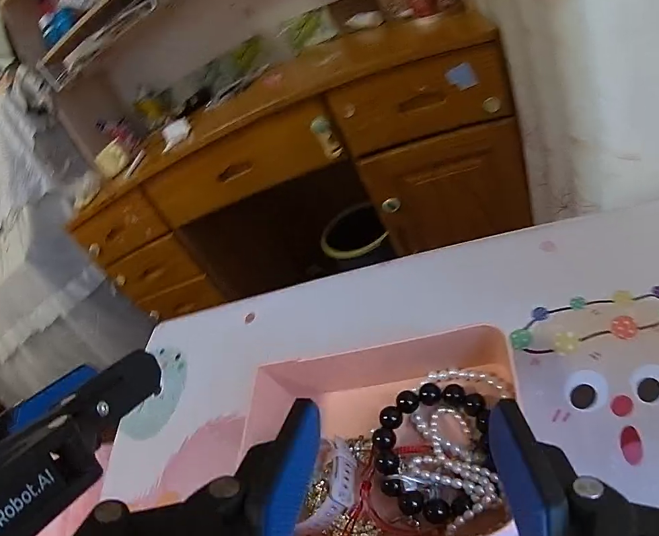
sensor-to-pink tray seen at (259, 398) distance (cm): 28
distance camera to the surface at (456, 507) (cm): 19
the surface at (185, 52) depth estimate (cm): 118
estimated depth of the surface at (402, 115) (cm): 74
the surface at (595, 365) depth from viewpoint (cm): 22
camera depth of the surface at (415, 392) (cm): 25
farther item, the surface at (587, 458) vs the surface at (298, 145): surface at (298, 145)
